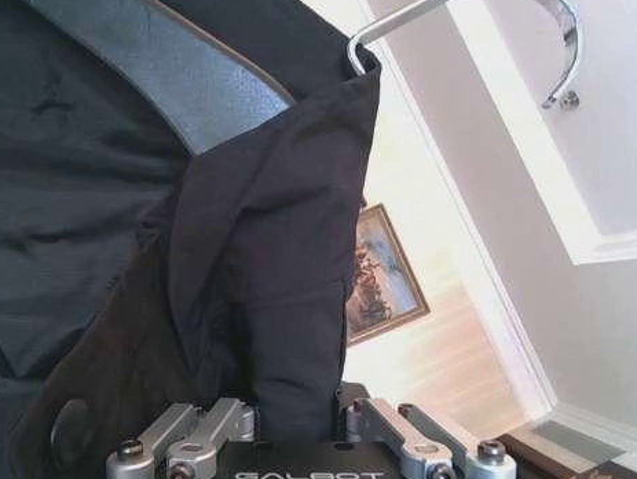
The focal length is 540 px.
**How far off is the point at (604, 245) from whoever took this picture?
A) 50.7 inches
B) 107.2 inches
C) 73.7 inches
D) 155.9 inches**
B

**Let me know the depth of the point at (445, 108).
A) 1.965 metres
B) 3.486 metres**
B

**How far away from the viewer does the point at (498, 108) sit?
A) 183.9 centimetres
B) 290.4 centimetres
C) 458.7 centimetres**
B

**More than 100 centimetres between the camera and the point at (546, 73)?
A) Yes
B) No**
A

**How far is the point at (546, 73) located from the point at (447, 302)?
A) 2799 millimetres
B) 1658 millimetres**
B

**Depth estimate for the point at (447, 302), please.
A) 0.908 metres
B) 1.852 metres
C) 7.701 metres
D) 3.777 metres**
D

